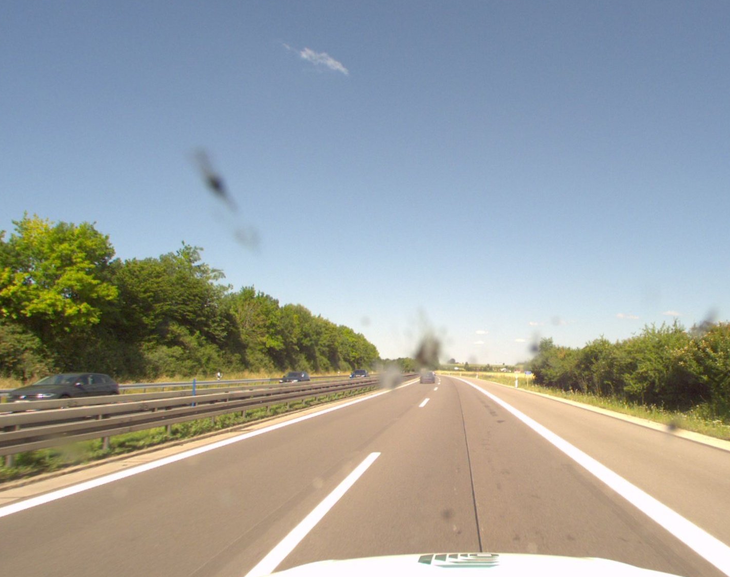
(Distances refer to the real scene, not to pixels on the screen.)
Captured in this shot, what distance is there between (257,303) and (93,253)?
35206 mm

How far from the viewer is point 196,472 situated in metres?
7.85

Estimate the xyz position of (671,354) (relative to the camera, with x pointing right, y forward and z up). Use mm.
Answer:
(11041, 16093, -2226)

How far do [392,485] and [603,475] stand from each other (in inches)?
116

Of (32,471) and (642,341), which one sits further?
(642,341)

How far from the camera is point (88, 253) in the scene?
36.1 metres

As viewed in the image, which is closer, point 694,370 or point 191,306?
point 694,370

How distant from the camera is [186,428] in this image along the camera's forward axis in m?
12.7

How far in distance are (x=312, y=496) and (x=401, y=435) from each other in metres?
5.66

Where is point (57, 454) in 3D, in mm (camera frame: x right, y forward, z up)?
(-4996, 8929, -2772)

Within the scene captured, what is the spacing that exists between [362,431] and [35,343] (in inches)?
1107

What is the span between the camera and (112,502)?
6188mm

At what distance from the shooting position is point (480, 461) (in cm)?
757

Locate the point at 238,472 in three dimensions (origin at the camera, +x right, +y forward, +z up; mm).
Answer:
(-1893, 7714, -2801)

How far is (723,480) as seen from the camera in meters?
5.50

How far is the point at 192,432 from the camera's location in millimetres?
12337

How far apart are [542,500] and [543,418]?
9536mm

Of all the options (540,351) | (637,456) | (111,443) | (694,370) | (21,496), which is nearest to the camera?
(21,496)

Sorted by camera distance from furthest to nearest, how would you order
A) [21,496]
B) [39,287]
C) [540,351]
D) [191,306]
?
[191,306], [540,351], [39,287], [21,496]

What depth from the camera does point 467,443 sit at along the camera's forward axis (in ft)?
31.7

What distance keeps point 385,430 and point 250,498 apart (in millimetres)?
6844

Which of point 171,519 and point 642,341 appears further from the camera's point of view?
point 642,341

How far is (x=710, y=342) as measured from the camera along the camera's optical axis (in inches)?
575
